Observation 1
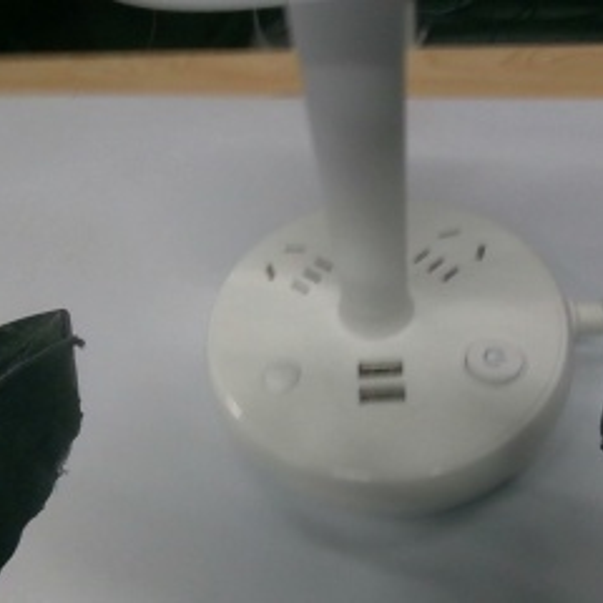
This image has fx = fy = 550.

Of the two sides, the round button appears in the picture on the right.
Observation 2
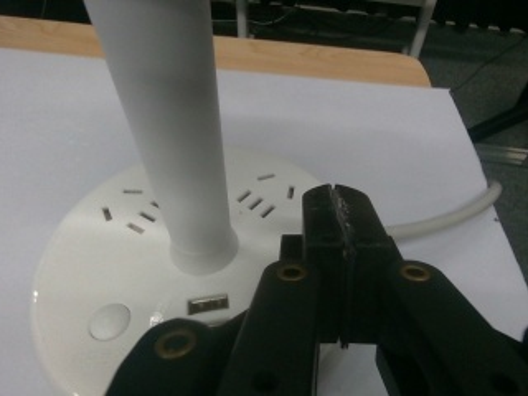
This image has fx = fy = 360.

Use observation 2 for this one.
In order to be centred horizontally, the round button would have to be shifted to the right.
